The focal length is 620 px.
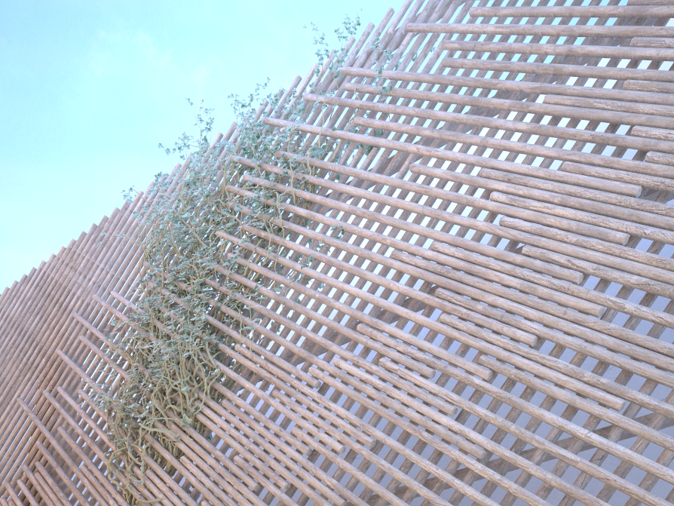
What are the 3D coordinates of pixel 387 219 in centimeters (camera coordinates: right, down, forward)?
(20, -12, 276)

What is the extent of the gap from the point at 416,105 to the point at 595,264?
1330 mm

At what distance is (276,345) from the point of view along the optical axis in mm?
2814

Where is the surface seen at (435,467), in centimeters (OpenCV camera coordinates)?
(32, 65, 194)

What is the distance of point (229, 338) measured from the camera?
9.94 ft

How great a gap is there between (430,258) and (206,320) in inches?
46.5

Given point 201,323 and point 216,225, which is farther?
point 216,225

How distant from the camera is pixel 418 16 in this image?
142 inches

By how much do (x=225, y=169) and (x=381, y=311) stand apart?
4.44 feet

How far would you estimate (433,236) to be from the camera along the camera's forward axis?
8.39ft

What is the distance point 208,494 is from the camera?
95.9 inches

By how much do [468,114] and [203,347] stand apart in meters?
1.47

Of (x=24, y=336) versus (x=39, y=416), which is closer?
(x=39, y=416)

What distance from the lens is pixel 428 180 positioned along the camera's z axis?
9.34ft

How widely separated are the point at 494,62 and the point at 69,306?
2.80 meters

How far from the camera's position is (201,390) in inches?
112

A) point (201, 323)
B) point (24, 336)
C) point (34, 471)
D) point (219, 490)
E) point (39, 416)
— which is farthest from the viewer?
point (24, 336)

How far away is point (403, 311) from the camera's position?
2.41m

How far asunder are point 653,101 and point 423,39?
1323 millimetres

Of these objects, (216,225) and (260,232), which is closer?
(260,232)

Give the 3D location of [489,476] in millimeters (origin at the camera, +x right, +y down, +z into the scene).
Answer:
(472, 641, 1814)

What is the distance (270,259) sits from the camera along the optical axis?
10.2ft

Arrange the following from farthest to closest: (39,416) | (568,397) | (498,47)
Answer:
(39,416) > (498,47) > (568,397)
